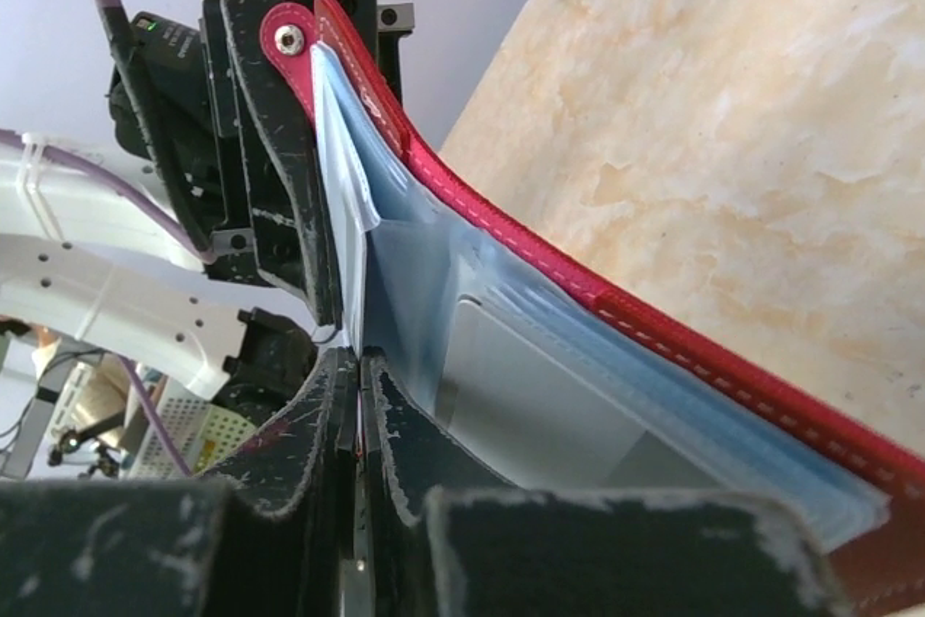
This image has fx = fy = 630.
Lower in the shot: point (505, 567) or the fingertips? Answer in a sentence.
In the shot, point (505, 567) appears lower than the fingertips.
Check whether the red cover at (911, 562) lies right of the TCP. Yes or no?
yes
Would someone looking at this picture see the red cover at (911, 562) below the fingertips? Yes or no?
Yes.
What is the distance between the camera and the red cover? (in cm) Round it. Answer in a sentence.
Looking through the camera, the red cover is about 8 centimeters away.
